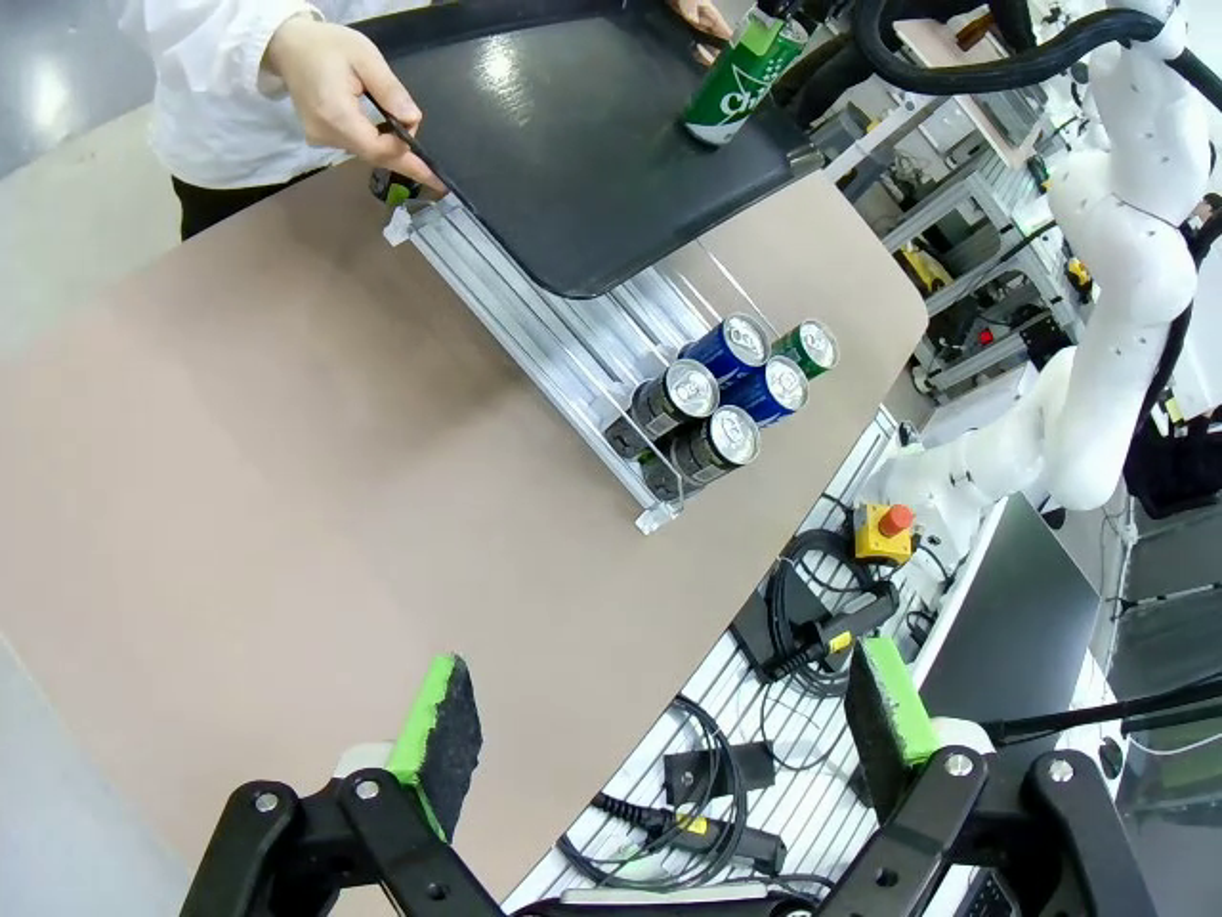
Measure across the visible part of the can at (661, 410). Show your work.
True size ≈ 4.7 cm
Edge pixels: (646, 383), (673, 431)
Apparent size = √((673 - 646)² + (431 - 383)²) = 55 px
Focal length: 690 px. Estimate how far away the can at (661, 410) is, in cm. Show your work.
Depth = focal length × true size / apparent size = 690 × 4.7 / 55 = 59.0 cm
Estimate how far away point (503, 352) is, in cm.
62.9
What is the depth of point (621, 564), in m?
0.621
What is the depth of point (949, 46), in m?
1.882
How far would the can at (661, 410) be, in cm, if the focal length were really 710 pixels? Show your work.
Depth = focal length × true size / apparent size = 710 × 4.7 / 55 = 60.7 cm
